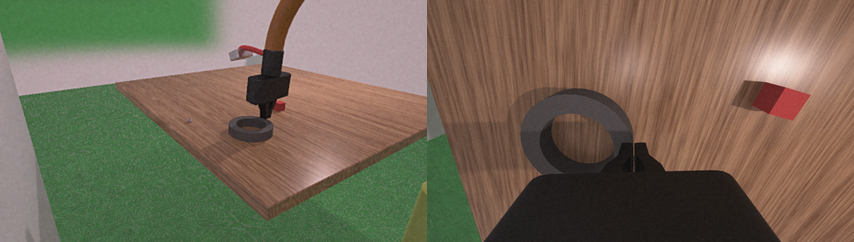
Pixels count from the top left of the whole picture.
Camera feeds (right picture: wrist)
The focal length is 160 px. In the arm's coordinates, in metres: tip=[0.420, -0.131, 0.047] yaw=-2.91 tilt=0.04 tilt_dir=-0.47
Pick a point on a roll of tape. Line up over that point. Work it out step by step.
Roll of tape: at (571, 103)
Going straight down, the gripper lands at: (634, 138)
Offset right in the picture ≈ -0.056 m
Offset up in the picture ≈ 0.050 m
Picture right, in the arm's axes = (cos(yaw), sin(yaw)) = (cos(-2.91), sin(-2.91)) = (-0.973, -0.230)
Picture up, in the arm's axes = (-sin(yaw), cos(yaw)) = (0.230, -0.973)
Move = offset right · picture right + offset up · picture up = -0.056 · (-0.973, -0.230) + 0.050 · (0.230, -0.973) = (0.066, -0.036) m
Target = tip + move = (0.420, -0.131) + (0.066, -0.036) = (0.486, -0.167) m
Length of the move = √(0.066² + (-0.036)²) = 0.075 m
Already lined up (within 0.02 m)? 0.075 ≥ 0.02, so no
